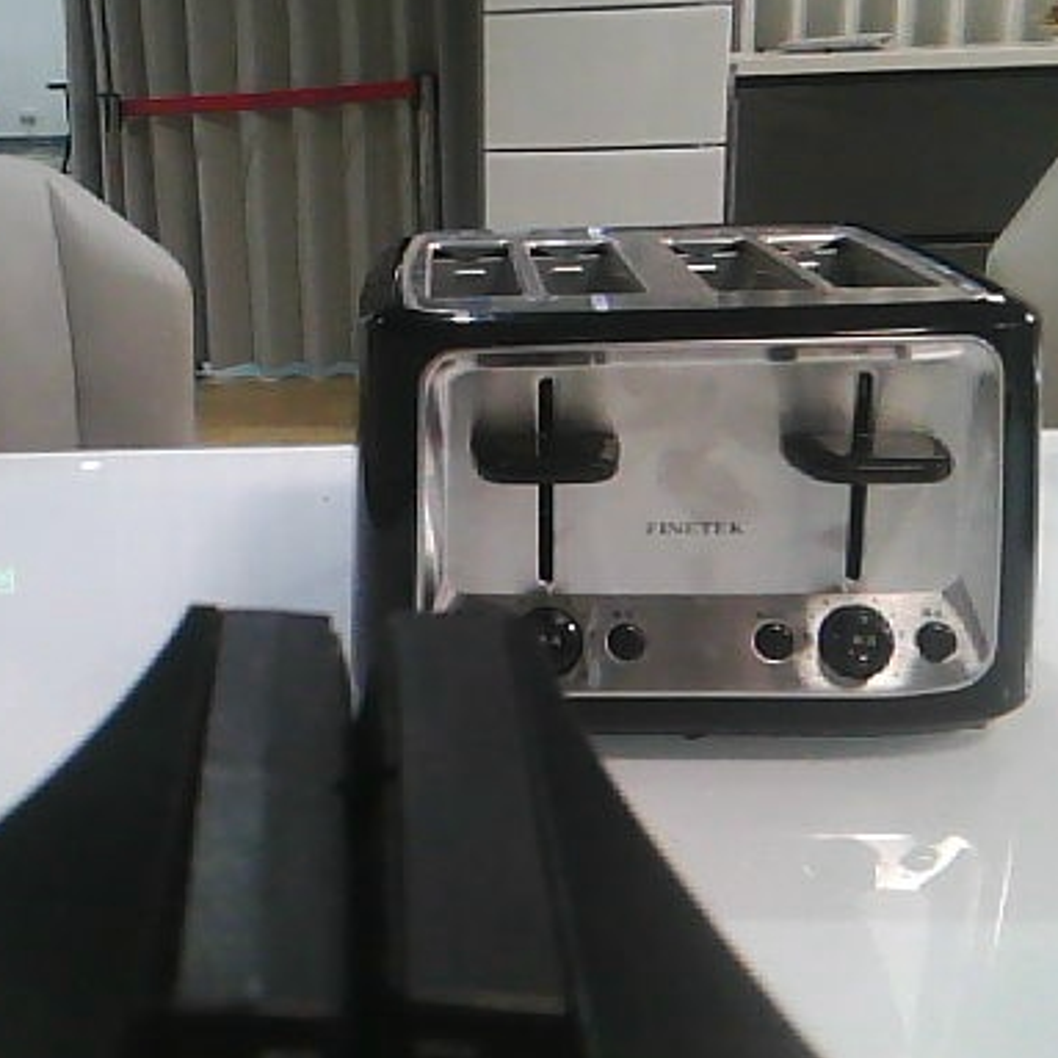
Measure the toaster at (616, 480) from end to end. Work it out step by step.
True size ≈ 24.8 cm
Edge pixels: (360, 480), (1034, 480)
Size in pixels = 1034 - 360 = 674 px
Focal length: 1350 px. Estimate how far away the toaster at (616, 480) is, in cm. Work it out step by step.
Distance from the camera = focal length · true size / size in pixels = 1350 · 24.8 / 674 = 49.7 cm
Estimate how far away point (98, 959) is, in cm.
7.0
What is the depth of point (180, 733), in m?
0.097
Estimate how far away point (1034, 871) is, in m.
0.448
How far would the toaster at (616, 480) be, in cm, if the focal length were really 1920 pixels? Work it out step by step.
Distance from the camera = focal length · true size / size in pixels = 1920 · 24.8 / 674 = 70.6 cm
